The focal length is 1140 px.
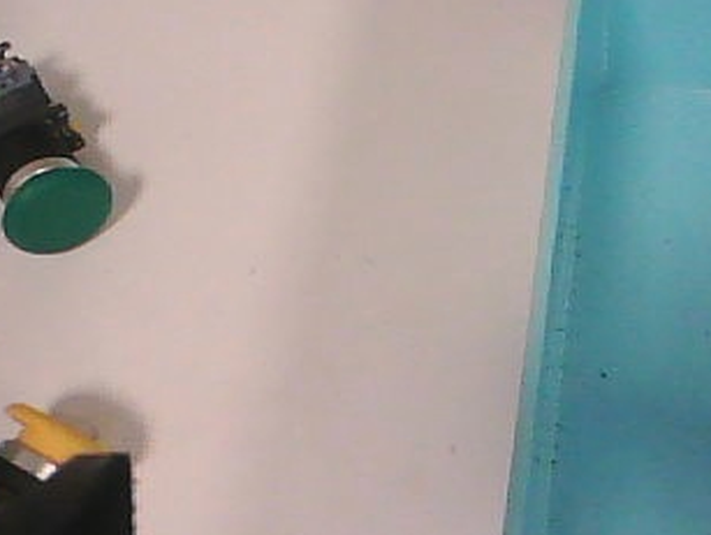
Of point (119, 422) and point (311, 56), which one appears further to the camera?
point (311, 56)

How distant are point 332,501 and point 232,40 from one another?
0.642 feet

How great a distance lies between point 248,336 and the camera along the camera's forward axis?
400mm

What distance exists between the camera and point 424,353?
1.281ft

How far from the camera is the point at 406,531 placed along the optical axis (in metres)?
0.36

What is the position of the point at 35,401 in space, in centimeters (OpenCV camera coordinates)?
(-10.7, 4.5, 39.6)

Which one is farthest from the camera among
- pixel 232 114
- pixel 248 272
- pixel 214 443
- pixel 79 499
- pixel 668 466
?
pixel 232 114

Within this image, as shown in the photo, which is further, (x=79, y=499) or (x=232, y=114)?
(x=232, y=114)

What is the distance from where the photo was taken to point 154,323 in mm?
406

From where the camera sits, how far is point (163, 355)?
400 mm

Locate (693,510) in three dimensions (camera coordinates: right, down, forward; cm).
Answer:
(10.6, 7.6, 35.2)

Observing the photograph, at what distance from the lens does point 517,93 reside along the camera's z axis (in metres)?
0.44

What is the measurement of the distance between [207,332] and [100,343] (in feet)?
0.12

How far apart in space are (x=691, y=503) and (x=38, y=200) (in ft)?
0.78

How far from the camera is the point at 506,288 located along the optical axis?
15.72 inches

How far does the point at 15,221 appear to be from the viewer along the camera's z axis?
402mm

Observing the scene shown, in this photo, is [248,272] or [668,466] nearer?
[668,466]

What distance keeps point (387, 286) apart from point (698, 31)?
14.3cm

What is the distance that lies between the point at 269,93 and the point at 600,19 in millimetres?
136

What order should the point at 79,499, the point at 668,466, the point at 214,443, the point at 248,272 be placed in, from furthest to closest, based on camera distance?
the point at 248,272, the point at 214,443, the point at 668,466, the point at 79,499

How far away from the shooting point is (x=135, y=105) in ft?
1.49

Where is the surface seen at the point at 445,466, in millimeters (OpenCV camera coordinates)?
(29, 65, 370)

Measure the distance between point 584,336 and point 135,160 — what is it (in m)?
0.18
